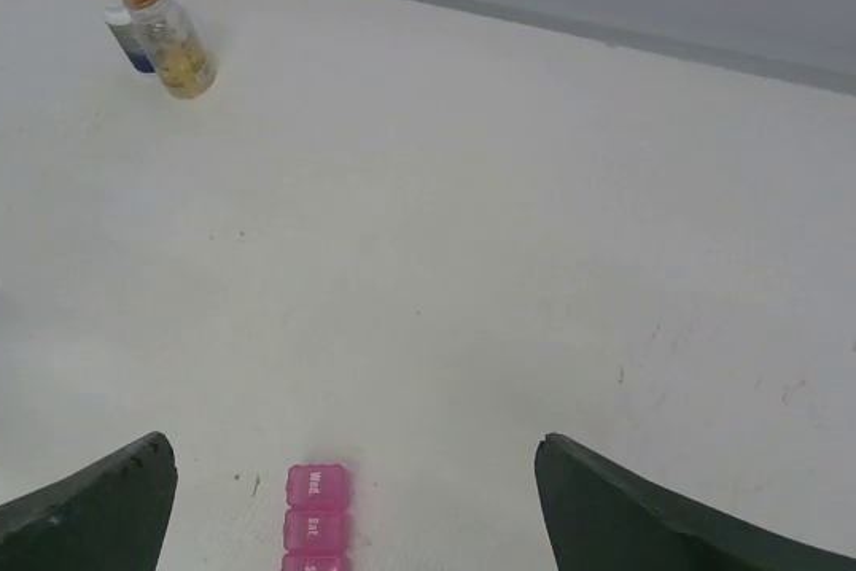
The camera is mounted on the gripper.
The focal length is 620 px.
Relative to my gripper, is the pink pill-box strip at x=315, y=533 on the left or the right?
Left

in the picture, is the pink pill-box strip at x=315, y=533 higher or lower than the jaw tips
Lower

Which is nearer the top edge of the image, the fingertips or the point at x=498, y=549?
The fingertips

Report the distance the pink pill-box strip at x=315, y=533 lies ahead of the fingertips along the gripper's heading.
Approx. 9.1 cm

